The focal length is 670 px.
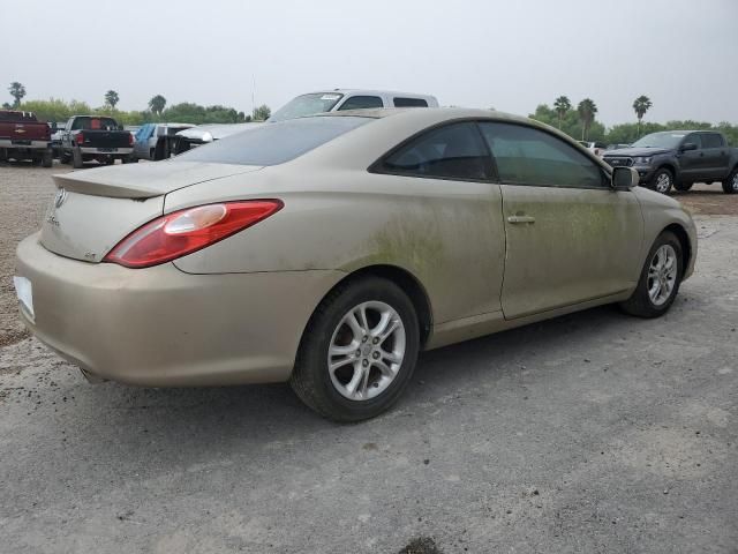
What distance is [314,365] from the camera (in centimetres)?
294

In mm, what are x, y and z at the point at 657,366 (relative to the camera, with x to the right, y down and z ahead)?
(1724, 533, 3992)

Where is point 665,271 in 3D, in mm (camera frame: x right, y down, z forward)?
(2247, -39, 5062)

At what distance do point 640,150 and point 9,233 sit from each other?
13.1m

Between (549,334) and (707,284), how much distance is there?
2584mm

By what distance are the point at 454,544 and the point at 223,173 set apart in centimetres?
178

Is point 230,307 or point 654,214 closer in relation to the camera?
point 230,307

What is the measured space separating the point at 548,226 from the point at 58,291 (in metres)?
2.63

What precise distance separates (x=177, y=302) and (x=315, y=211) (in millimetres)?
712

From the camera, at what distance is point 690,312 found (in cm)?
525

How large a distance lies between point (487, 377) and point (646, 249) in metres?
1.79

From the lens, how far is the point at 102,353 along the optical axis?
8.53 ft

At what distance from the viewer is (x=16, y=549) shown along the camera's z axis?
223cm

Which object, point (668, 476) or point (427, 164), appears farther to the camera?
point (427, 164)

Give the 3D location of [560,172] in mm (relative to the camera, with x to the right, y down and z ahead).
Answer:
(1211, -658, 4219)

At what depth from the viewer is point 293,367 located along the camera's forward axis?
2953mm

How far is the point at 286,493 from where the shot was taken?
258cm

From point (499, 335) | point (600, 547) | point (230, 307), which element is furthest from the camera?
point (499, 335)

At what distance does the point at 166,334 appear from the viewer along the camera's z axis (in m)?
2.57

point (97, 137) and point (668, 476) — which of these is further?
point (97, 137)

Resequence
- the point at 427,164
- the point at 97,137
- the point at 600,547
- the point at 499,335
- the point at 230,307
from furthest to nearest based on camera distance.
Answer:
the point at 97,137 → the point at 499,335 → the point at 427,164 → the point at 230,307 → the point at 600,547

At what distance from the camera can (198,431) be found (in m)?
3.11

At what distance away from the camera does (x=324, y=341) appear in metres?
2.94
